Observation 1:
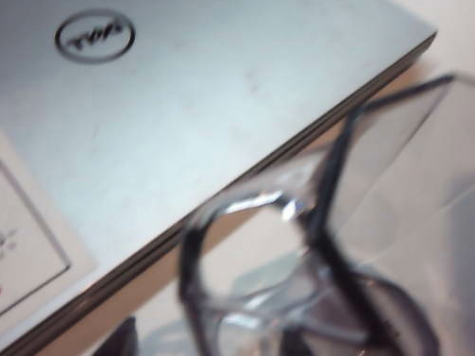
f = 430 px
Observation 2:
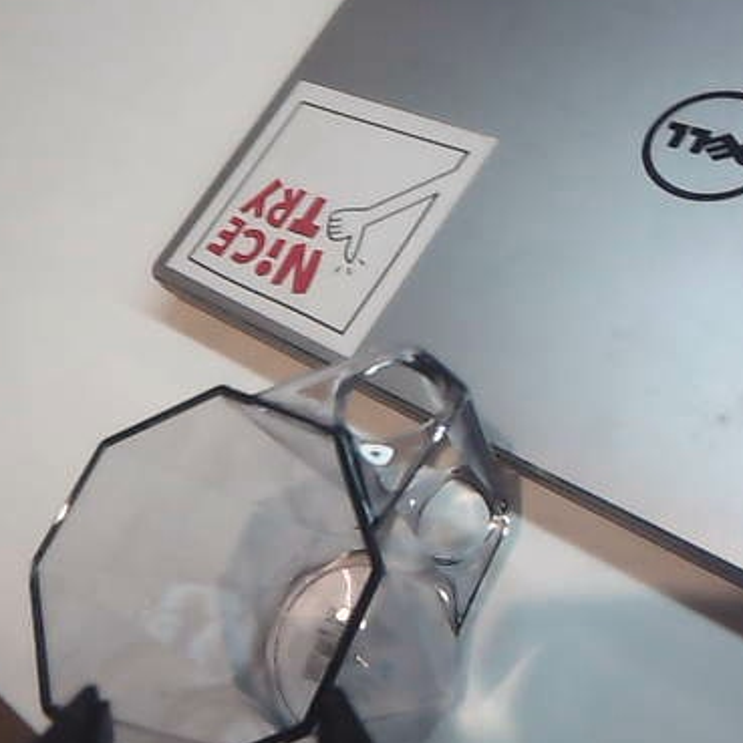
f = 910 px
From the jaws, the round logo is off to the right as seen in the photo.
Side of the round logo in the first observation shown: left.
